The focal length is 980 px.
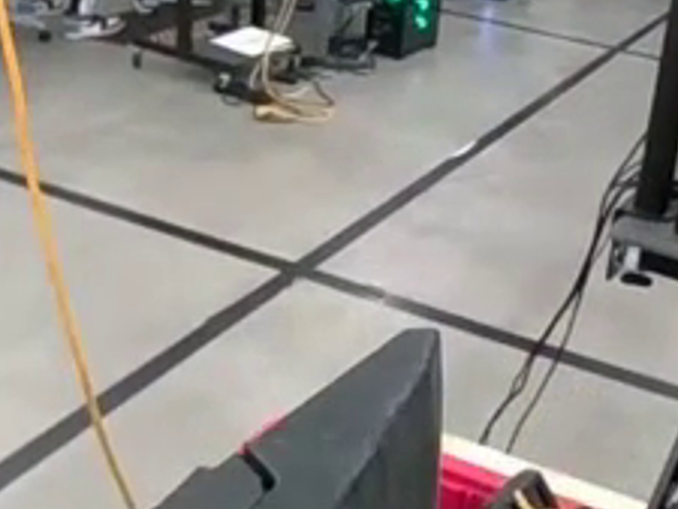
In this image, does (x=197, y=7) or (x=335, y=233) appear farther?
(x=197, y=7)

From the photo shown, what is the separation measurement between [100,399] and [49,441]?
0.183 m

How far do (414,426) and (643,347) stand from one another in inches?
113.11

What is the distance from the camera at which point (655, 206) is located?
4.237 feet

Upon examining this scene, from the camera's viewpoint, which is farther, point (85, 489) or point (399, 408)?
point (85, 489)

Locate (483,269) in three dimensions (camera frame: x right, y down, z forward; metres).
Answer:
(0.479, 0.050, 3.194)

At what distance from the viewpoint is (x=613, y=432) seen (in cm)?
247.1

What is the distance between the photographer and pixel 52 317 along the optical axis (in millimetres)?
2858

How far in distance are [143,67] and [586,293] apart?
258.9cm

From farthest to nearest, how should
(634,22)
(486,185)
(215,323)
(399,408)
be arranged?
(634,22), (486,185), (215,323), (399,408)

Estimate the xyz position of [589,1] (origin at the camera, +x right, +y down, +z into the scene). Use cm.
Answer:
(170.4, -173.5, 642.5)

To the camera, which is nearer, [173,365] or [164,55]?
[173,365]

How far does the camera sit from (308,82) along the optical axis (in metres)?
4.647

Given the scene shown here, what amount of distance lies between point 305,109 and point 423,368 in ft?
14.199

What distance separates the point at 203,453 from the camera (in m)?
2.373

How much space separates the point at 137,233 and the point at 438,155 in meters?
1.310

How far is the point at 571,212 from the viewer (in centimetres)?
358.7

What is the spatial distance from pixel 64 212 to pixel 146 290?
57.6 cm

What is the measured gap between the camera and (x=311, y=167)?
12.617 feet

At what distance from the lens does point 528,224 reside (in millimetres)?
3500

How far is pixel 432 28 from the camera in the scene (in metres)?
5.361

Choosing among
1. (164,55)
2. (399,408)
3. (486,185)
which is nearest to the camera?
(399,408)

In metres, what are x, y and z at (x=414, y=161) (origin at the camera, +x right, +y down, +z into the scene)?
(0.312, -0.378, 3.953)
